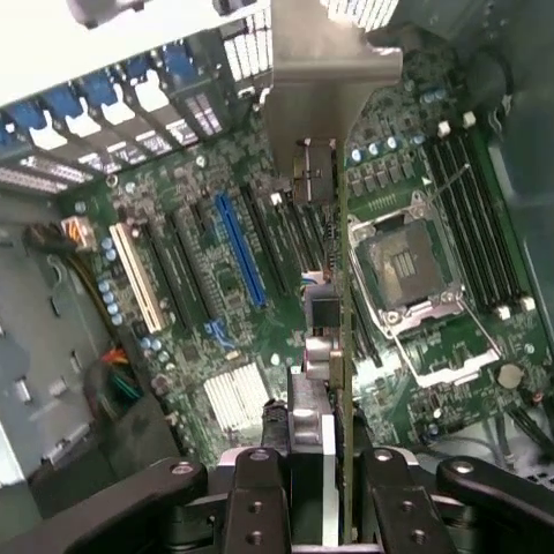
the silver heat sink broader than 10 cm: no
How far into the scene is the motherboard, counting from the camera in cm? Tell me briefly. The depth at the motherboard is 35.5 cm.
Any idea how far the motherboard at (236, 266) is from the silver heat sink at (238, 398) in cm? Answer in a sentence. Measured in 3D, the distance from the motherboard to the silver heat sink is 10.4 cm.
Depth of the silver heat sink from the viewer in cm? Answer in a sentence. Along the camera's viewing axis, the silver heat sink is 35.8 cm out.
